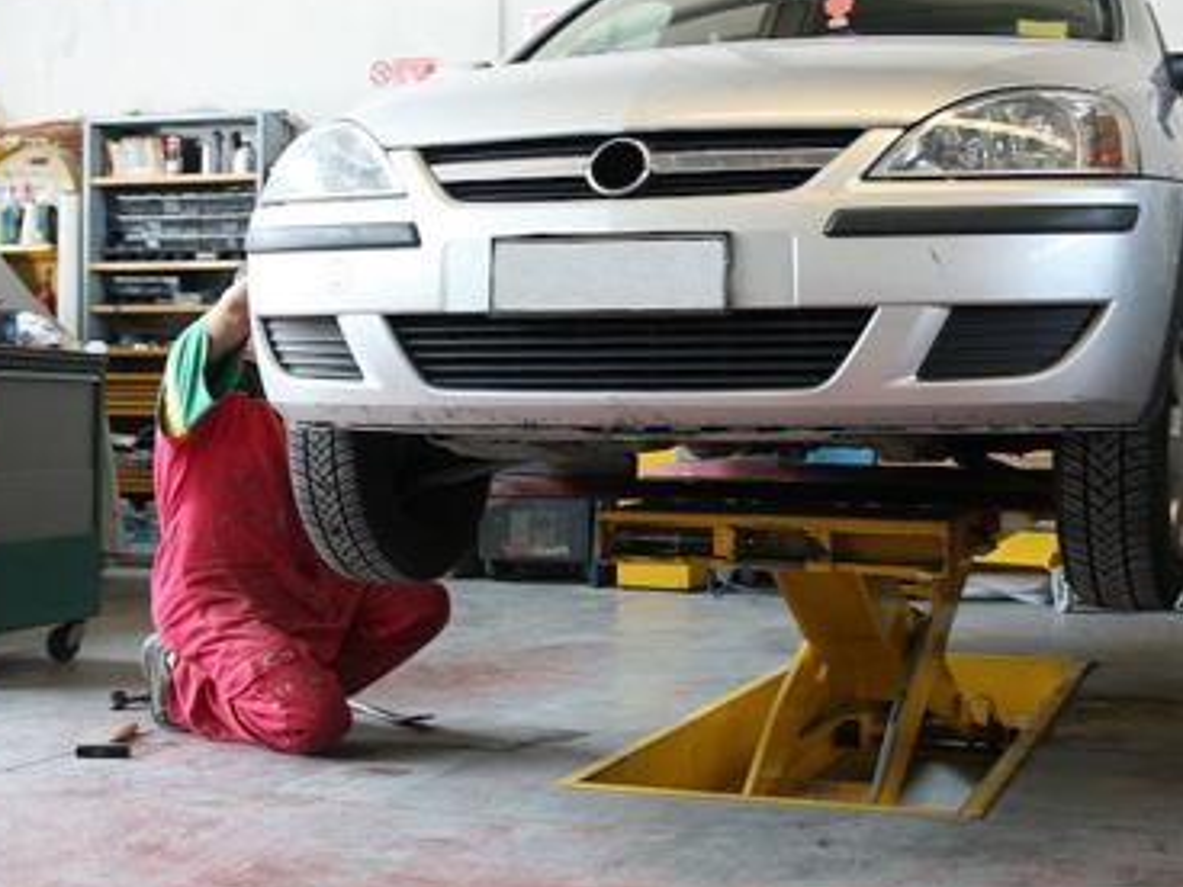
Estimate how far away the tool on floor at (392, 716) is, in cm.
358.7
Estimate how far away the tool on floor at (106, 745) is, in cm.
321.7
